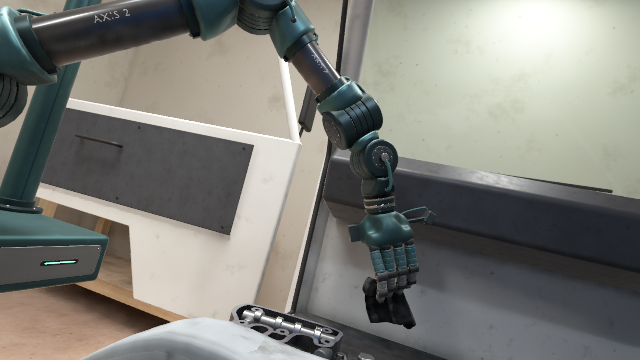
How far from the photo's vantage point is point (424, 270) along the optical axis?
0.918 meters

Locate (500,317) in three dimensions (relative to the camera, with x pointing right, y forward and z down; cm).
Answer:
(47.1, 85.3, 35.9)

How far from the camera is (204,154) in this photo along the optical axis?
1093 millimetres

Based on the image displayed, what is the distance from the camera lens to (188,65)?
9.180ft

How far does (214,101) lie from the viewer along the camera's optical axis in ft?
8.756

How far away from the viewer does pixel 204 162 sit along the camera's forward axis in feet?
3.570

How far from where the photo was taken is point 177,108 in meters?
2.750

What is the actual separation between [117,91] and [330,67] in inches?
117.07

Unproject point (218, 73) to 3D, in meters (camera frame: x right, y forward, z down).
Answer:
(-0.839, 2.706, -0.881)

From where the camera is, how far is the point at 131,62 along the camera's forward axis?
2.951 metres

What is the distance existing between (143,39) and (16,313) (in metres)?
2.169

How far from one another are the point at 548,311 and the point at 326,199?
630 millimetres

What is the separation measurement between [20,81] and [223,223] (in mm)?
641

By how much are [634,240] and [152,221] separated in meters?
1.278

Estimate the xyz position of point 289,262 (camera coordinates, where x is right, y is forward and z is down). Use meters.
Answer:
(-0.213, 2.284, 0.576)

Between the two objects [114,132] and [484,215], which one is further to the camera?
[114,132]

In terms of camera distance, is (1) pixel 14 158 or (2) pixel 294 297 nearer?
(1) pixel 14 158

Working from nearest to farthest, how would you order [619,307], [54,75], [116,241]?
[54,75] < [619,307] < [116,241]

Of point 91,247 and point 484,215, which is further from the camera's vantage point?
point 484,215

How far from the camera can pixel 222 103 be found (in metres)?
2.646

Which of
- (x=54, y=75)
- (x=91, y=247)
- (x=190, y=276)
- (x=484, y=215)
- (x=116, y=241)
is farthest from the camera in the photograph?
(x=116, y=241)

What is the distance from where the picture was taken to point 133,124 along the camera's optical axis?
117.6 centimetres

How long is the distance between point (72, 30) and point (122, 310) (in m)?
2.279
